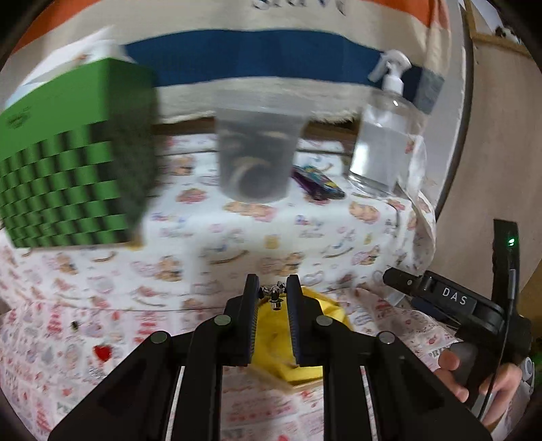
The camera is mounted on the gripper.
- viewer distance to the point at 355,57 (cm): 19
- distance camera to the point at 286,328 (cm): 22
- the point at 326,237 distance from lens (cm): 22
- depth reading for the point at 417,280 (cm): 14
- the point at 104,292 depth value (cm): 18
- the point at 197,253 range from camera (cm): 19
